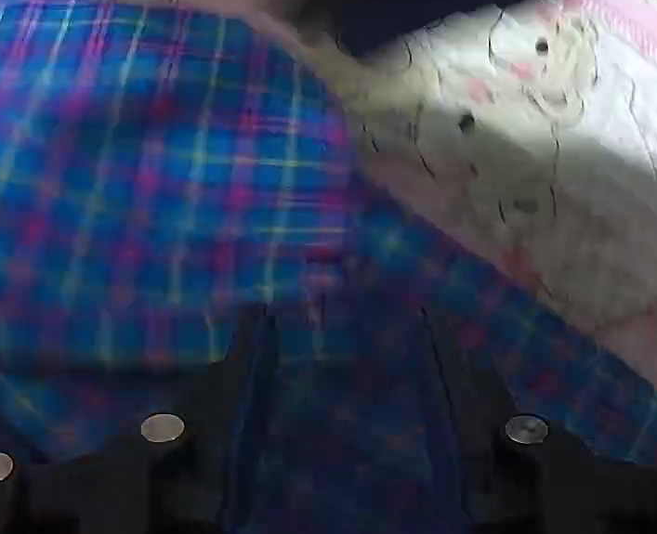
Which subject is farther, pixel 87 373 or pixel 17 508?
pixel 87 373

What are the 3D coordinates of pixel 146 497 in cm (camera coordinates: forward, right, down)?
(7.0, -2.4, 3.2)

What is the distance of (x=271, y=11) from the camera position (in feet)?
0.779

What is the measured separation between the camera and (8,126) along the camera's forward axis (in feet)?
0.543

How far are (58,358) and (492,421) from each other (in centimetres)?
12.0

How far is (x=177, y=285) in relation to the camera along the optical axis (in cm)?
16.7

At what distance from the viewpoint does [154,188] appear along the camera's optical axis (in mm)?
174

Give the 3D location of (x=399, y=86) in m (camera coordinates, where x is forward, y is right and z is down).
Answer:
(0.240, 0.031, -0.078)

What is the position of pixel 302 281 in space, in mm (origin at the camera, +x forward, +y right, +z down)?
(179, -8, 5)

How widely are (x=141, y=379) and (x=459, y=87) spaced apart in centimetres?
18.7

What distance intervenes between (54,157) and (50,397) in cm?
7.6

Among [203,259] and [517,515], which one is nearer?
[517,515]

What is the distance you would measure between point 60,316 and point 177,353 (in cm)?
3.6

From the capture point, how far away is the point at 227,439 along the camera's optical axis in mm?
86

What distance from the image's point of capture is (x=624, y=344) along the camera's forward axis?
22.8 centimetres

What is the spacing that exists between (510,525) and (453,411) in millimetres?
25

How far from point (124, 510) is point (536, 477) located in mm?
56

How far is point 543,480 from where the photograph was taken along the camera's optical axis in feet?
0.239

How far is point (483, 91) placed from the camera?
253 mm

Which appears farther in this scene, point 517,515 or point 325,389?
point 325,389

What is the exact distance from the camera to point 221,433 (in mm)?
87
